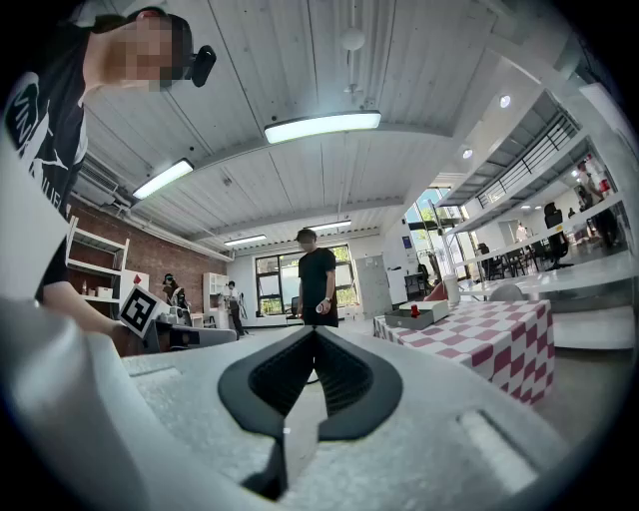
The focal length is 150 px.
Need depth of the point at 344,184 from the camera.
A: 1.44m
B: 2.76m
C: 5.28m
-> B: 2.76m
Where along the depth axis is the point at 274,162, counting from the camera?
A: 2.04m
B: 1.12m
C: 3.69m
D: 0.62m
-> A: 2.04m
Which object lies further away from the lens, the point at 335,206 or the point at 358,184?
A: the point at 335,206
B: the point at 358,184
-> A: the point at 335,206
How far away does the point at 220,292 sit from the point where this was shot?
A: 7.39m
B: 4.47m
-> B: 4.47m
